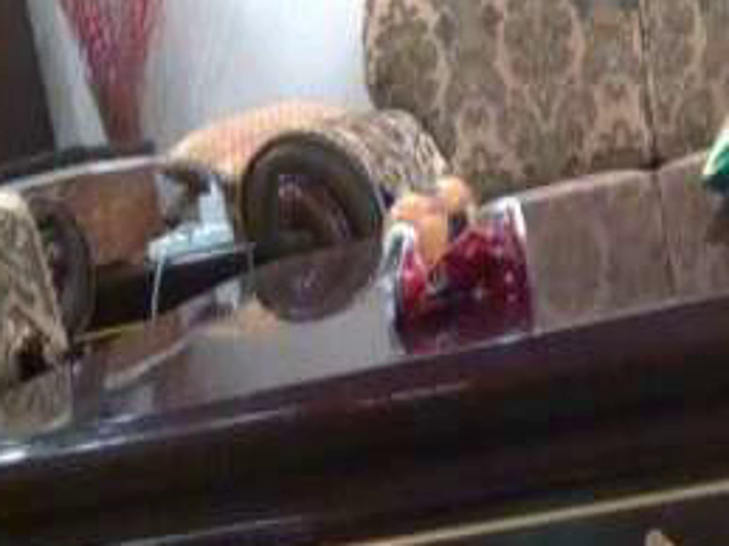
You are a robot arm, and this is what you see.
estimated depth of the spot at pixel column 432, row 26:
2.37 m
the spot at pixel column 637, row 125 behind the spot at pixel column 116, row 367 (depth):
1.27 m
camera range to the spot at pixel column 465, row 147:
2.31 m
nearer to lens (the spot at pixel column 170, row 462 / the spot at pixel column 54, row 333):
the spot at pixel column 170, row 462
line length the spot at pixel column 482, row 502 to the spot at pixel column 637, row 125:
1.70 m
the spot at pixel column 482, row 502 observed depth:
0.63 m
